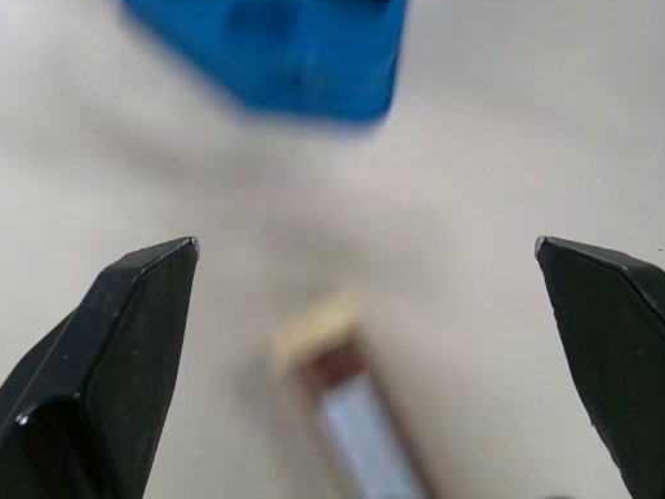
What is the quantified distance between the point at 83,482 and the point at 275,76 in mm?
157

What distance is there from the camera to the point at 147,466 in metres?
0.076

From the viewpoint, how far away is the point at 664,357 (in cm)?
6.8

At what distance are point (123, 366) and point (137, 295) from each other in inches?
0.41

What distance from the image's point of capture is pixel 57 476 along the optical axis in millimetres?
61

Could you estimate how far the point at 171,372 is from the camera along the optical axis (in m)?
0.088

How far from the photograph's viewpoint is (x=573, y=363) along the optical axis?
93mm

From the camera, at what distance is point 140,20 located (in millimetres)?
194

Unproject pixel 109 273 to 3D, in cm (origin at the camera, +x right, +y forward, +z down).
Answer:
(-3.3, 7.6, 0.4)

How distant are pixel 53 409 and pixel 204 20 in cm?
16.3

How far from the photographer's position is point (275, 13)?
0.182 m

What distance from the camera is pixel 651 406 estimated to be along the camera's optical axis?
0.072 meters

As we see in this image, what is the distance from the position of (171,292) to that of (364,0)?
0.458ft

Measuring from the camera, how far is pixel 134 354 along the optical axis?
71 mm

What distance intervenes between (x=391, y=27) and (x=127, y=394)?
15.4 centimetres

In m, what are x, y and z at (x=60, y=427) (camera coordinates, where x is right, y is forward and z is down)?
(-0.032, 0.060, 0.021)

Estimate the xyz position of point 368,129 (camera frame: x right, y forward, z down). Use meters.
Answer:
(0.015, 0.208, -0.049)

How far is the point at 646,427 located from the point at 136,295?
0.075 m
